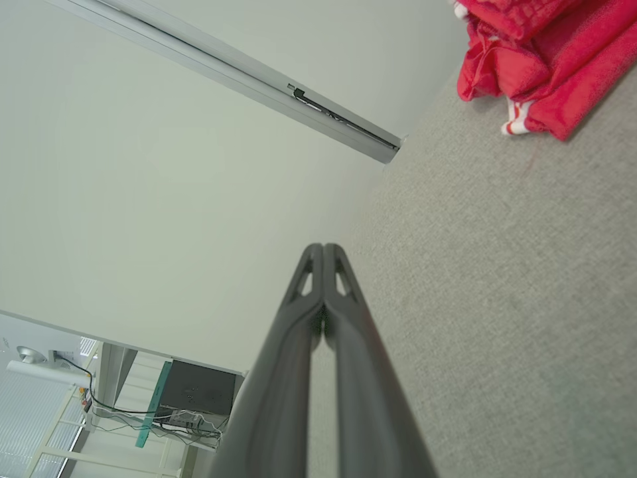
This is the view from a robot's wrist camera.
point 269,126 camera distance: 26 in
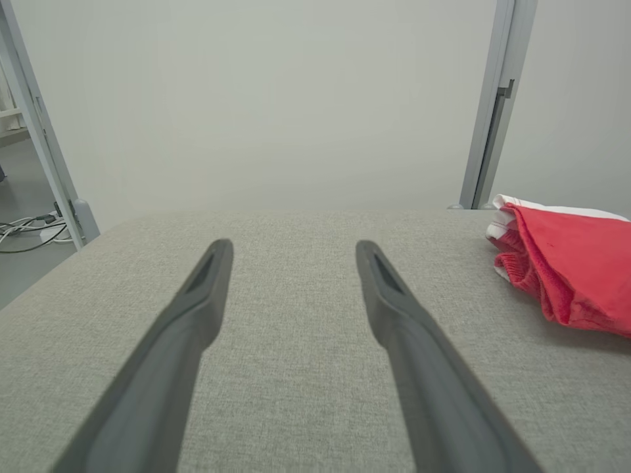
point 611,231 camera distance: 11 in
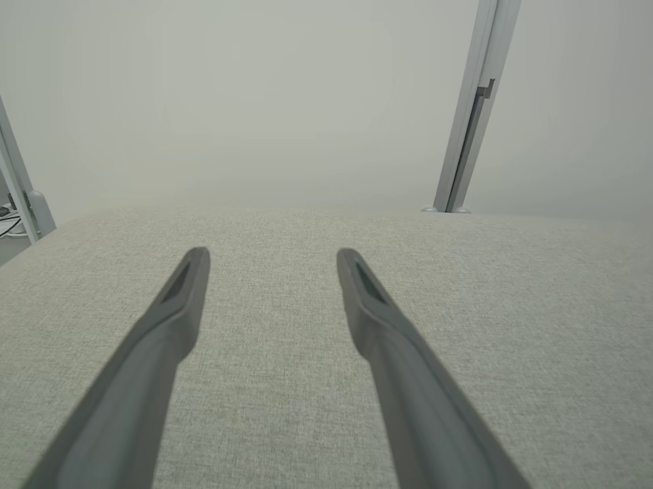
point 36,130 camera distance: 27 in
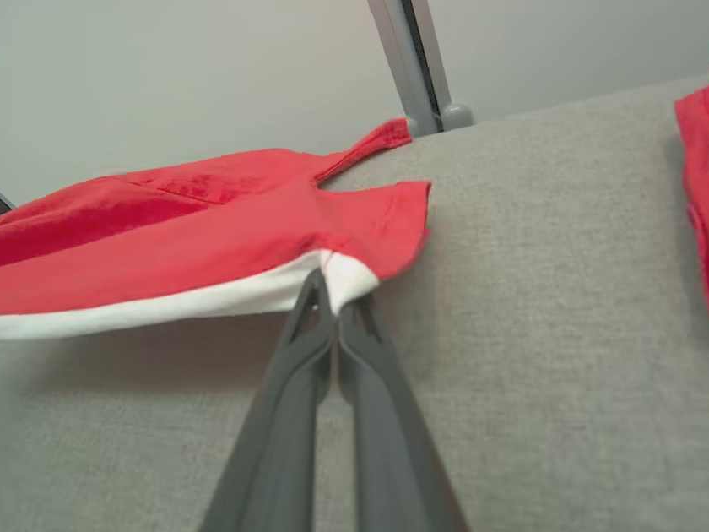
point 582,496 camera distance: 4 in
